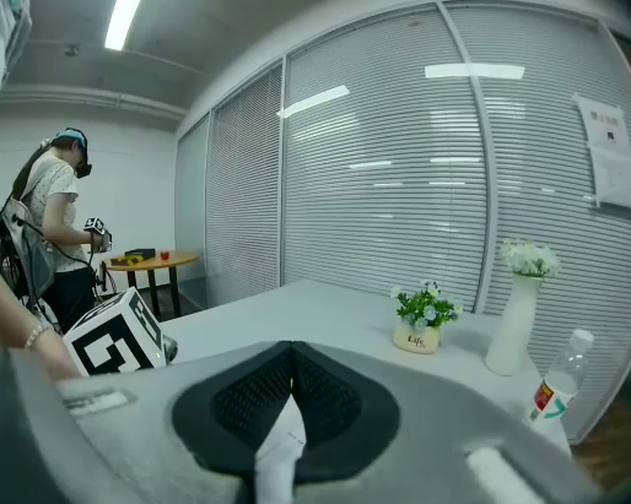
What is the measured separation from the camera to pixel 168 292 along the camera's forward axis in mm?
2378

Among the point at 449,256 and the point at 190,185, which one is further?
the point at 190,185

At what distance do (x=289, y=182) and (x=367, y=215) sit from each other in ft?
1.85

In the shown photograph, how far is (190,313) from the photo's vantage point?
192.9cm

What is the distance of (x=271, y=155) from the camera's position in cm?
120.6

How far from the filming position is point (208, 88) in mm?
1642

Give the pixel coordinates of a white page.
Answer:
[281, 450]

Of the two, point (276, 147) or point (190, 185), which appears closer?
point (276, 147)

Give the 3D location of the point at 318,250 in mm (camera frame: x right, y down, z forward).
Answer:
(19, -7, 1086)

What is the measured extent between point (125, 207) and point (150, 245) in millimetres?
673

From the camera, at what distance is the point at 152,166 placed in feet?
6.62

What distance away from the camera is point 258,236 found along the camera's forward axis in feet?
4.40

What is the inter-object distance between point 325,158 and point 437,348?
3.336 ft

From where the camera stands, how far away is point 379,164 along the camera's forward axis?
33.62 inches

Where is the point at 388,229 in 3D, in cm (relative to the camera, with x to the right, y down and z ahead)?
(35.2, -10.5, 87.1)

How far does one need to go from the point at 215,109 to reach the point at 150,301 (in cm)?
263.7

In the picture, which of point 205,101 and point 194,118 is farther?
point 194,118

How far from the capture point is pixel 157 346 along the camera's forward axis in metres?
0.12
